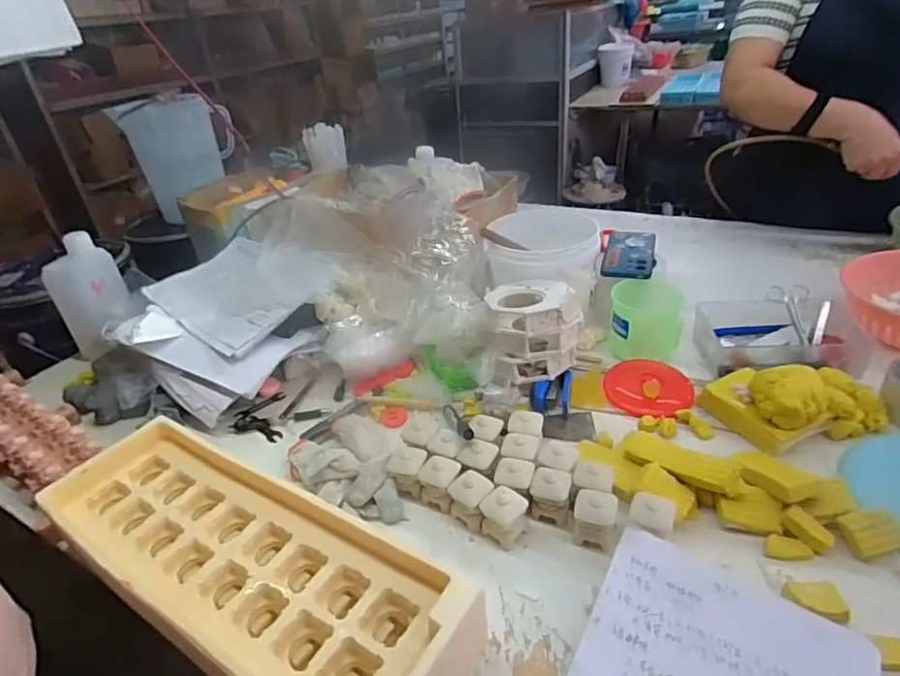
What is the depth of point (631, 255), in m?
0.903
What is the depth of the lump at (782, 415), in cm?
66.7
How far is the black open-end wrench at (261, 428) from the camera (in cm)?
77.8
